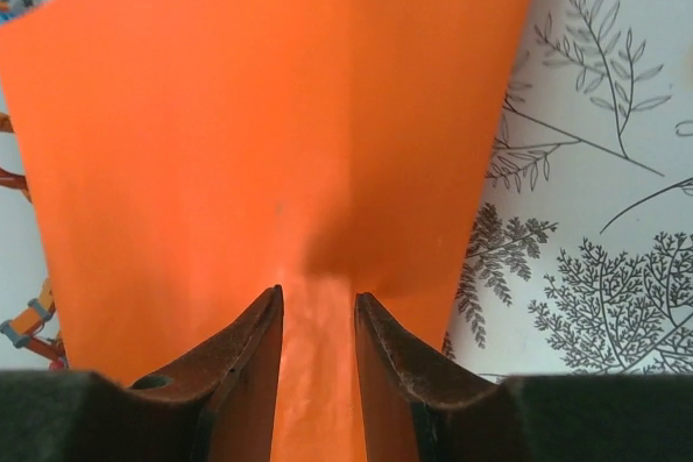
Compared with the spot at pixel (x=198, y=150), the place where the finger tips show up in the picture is lower.
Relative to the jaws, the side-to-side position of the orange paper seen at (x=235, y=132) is 3.6 cm left.
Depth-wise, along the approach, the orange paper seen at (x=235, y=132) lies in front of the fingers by 7.9 cm.
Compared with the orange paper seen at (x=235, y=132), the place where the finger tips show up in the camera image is lower.
